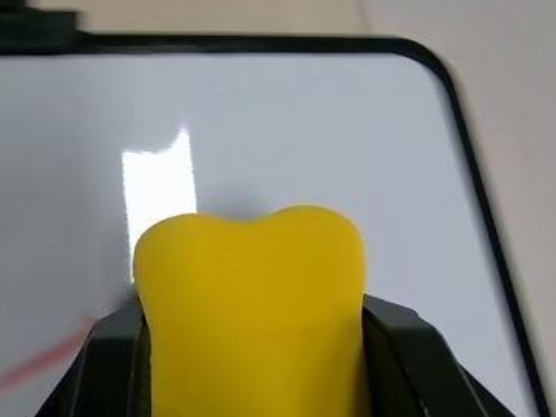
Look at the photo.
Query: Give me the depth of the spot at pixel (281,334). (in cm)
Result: Approximately 8.7 cm.
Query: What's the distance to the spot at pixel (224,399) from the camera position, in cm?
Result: Approximately 8.1 cm.
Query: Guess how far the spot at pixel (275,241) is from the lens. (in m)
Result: Roughly 0.096 m from the viewpoint.
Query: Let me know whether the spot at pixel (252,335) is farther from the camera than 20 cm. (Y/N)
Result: N
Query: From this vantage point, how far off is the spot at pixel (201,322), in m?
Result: 0.086 m, roughly.
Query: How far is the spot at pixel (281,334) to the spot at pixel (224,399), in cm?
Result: roughly 1.3 cm
